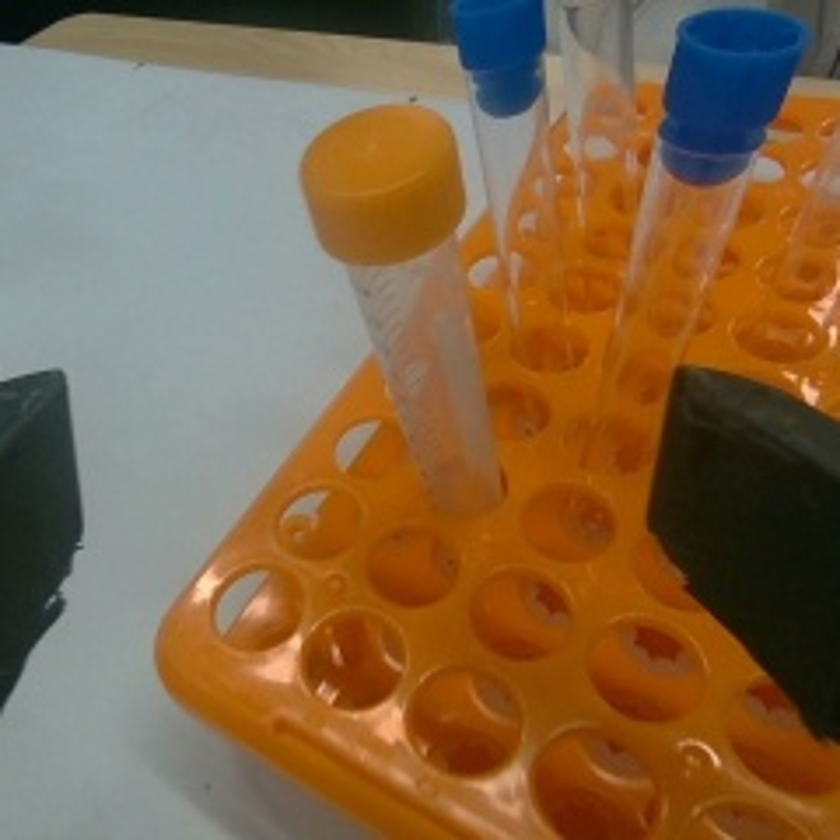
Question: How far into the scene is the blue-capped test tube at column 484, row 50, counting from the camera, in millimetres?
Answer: 136 mm

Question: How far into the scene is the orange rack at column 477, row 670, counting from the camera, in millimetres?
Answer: 135 mm

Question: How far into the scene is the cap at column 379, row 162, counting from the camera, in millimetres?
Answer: 97 mm

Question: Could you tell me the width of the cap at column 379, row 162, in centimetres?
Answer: 1.9 cm

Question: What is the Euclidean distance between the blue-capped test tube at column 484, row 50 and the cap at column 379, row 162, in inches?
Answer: 2.2 in

